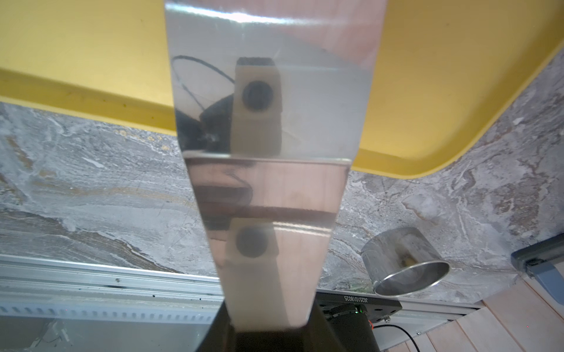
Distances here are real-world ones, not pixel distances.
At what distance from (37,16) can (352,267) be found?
0.314 metres

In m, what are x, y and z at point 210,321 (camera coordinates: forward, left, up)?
(0.301, 0.092, -0.211)

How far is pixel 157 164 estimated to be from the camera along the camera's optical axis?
13.4 centimetres

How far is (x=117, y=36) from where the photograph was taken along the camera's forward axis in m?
0.091

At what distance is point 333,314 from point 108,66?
0.144m

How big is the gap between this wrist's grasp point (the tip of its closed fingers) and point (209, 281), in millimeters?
169

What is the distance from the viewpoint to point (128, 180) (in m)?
0.140

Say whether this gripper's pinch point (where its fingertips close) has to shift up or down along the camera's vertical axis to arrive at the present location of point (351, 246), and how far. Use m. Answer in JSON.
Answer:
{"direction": "down", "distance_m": 0.026}

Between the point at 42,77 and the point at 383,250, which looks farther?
the point at 383,250

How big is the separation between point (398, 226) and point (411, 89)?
5.60 inches

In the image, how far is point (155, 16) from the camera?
0.288 ft

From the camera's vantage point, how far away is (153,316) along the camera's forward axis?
27.2 cm

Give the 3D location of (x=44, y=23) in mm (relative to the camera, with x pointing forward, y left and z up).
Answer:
(86, 99, 61)

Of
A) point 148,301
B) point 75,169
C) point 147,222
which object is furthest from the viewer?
point 148,301

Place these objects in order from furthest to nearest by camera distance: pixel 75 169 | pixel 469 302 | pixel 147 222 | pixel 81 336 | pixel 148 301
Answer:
pixel 469 302
pixel 81 336
pixel 148 301
pixel 147 222
pixel 75 169

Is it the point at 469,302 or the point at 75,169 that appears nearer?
the point at 75,169

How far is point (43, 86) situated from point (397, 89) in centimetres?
18.9

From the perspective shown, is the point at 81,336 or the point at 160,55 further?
the point at 81,336

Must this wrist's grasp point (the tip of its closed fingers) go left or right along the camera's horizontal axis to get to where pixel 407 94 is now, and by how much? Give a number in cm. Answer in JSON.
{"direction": "right", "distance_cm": 8.3}

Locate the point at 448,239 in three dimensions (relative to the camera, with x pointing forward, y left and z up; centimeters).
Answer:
(23.4, -21.2, -7.3)

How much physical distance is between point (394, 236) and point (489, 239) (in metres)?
0.152

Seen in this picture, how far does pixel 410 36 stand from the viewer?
0.334 ft

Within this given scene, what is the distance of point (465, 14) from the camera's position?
0.323ft

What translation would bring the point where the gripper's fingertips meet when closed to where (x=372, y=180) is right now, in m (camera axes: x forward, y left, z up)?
(0.067, -0.083, 0.045)

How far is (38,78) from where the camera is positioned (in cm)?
9.7

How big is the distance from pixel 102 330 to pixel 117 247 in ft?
0.678

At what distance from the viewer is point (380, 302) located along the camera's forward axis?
1.012ft
